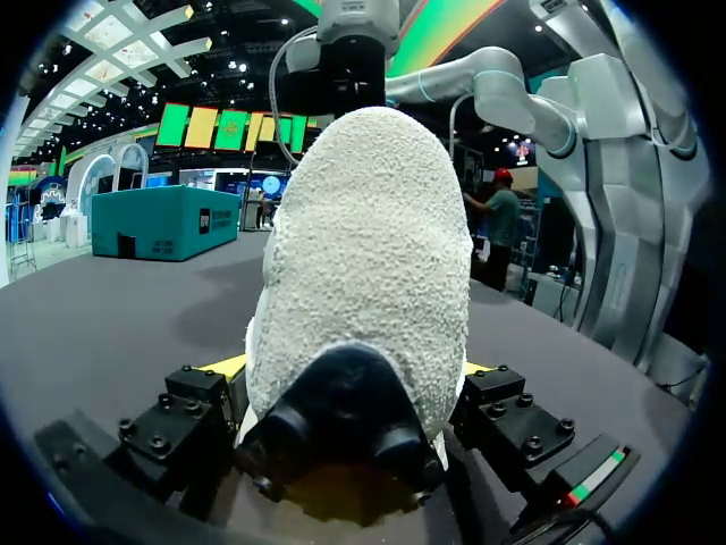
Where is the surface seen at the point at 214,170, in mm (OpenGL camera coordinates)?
(-3201, 2305, -4477)

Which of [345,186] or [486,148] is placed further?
[486,148]

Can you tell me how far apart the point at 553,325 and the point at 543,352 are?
0.121m

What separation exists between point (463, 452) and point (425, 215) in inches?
4.29

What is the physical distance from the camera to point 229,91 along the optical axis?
373.3 cm

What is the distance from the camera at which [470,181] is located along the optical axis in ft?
8.210

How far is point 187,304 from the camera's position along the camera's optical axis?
0.678 ft

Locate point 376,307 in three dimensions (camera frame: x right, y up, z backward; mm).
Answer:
(5, -9, -58)

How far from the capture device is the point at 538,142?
0.400 m

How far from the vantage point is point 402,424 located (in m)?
0.048

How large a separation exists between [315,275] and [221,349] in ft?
0.450

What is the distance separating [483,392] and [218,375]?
8.9cm

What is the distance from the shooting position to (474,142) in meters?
3.926

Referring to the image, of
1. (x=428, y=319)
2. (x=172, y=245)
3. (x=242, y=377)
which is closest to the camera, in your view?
(x=428, y=319)

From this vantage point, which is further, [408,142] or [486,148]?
[486,148]

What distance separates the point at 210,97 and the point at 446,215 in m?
6.245

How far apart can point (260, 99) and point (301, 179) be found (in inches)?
241.69

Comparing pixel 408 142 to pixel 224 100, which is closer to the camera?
pixel 408 142

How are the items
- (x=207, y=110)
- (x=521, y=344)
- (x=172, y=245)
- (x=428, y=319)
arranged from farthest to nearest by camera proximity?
(x=207, y=110) > (x=172, y=245) > (x=521, y=344) > (x=428, y=319)

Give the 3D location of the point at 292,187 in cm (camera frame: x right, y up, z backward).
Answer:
(-1.9, 2.5, -6.8)

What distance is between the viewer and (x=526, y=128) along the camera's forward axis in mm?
364

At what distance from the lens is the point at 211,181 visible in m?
4.538

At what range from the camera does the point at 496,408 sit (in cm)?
5.5
